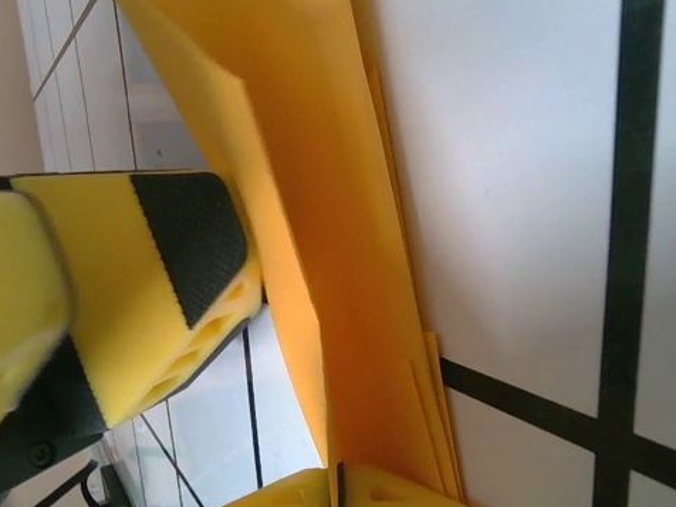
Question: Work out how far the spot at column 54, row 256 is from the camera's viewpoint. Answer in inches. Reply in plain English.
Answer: Measured from the camera, the spot at column 54, row 256 is 2.3 inches away.

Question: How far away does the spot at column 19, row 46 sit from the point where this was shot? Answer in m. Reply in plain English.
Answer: From the lens, the spot at column 19, row 46 is about 0.563 metres away.

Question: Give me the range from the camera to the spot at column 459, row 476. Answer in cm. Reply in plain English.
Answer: In this image, the depth of the spot at column 459, row 476 is roughly 7.8 centimetres.

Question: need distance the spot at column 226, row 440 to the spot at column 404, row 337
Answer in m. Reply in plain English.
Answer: Measured in 3D, the distance from the spot at column 226, row 440 to the spot at column 404, row 337 is 0.112 metres.

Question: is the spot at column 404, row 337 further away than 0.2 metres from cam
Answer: no

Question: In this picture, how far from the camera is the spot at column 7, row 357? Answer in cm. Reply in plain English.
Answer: In camera coordinates, the spot at column 7, row 357 has a depth of 5.5 centimetres.

